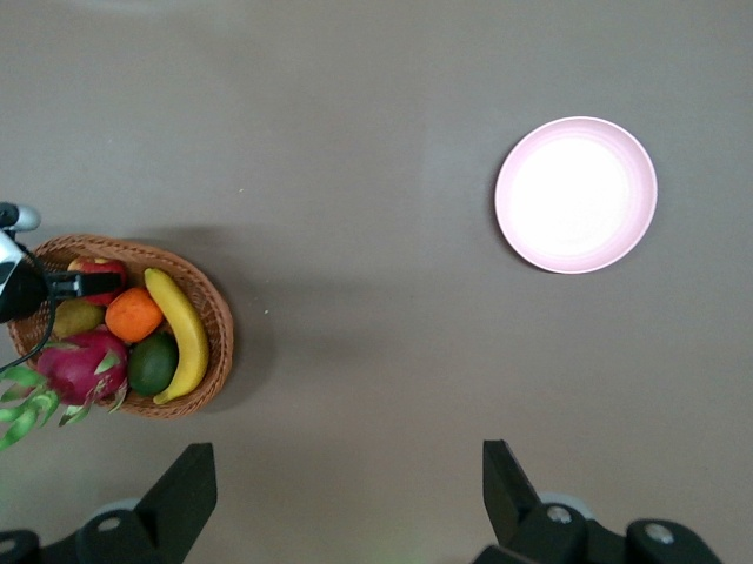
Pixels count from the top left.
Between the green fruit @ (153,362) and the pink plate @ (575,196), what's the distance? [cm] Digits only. 61
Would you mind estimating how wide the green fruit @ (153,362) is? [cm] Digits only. 7
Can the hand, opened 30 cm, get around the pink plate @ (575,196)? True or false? True
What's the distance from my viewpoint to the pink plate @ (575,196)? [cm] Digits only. 59
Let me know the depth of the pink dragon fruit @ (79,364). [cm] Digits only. 60
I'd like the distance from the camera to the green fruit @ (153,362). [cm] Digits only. 63
